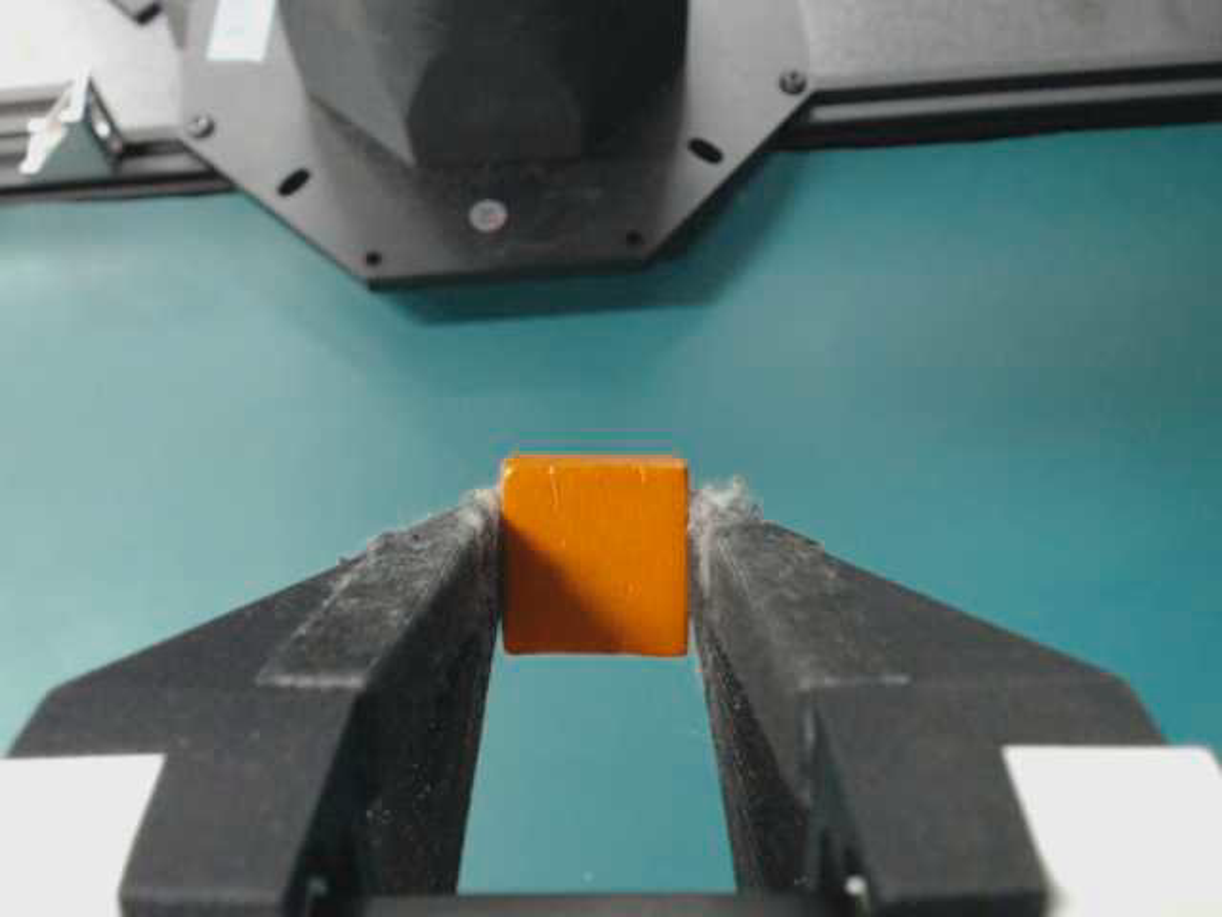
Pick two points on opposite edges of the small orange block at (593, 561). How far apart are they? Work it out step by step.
Real span ≈ 2.6 cm
Edge pixels: (593, 455), (593, 654)
Span in the image = 654 − 455 = 199 px
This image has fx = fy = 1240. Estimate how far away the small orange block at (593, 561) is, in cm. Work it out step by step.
Distance = focal length × real span / span in the image = 1240 × 2.6 / 199 = 16.2 cm
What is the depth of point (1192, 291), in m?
0.377
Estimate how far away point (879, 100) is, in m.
0.395
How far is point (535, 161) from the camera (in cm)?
37.3
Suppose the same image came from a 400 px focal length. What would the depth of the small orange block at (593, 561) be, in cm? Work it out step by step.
Distance = focal length × real span / span in the image = 400 × 2.6 / 199 = 5.2 cm
